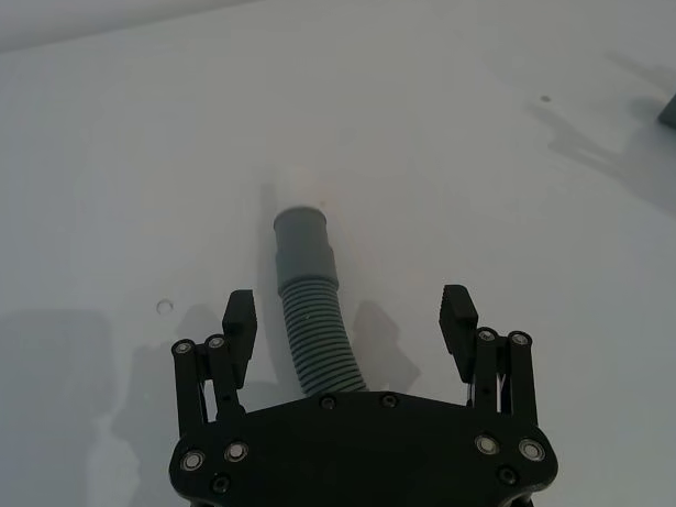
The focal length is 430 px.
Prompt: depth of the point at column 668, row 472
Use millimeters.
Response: about 191 millimeters

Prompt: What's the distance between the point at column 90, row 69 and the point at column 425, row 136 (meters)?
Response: about 0.212 meters

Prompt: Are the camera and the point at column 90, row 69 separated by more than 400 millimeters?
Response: no

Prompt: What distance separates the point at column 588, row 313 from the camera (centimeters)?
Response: about 21.8 centimeters

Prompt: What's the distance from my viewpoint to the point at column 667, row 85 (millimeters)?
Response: about 310 millimeters

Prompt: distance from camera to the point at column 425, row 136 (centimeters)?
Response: about 26.1 centimeters

